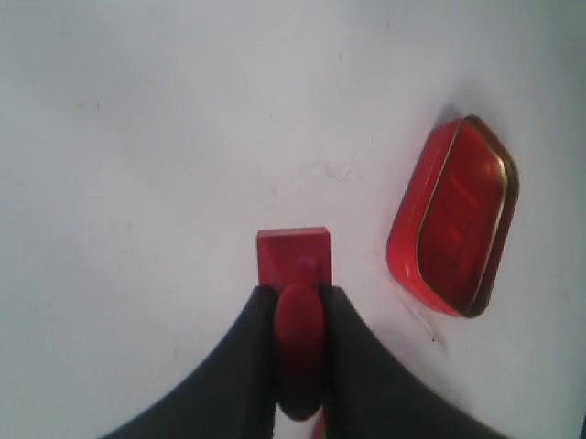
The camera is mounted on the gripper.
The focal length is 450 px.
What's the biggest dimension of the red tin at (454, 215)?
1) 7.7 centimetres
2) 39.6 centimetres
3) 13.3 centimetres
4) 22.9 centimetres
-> 3
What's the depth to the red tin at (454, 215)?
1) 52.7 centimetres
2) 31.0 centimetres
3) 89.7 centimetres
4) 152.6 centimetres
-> 2
